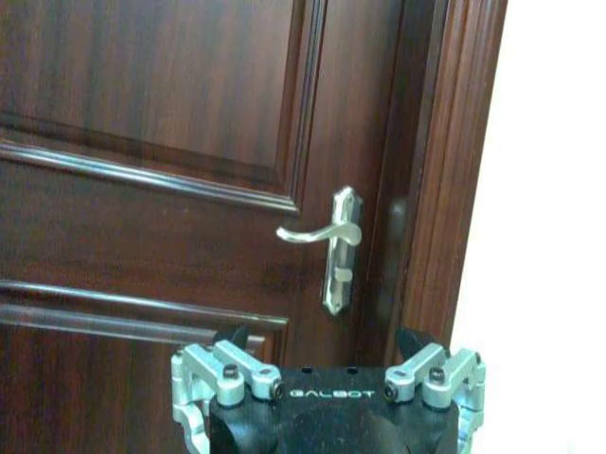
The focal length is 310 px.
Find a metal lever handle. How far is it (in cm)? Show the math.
Pixel: (347, 231)
Opposite edges: (276, 234), (361, 234)
Apparent span = 361 − 276 = 85 px
Physical span ≈ 11.4 cm
Distance from the camera = focal length × physical span / apparent span = 310 × 11.4 / 85 = 41.6 cm
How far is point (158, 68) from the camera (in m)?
0.404
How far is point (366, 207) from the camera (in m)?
0.457
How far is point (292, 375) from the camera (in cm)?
13.5
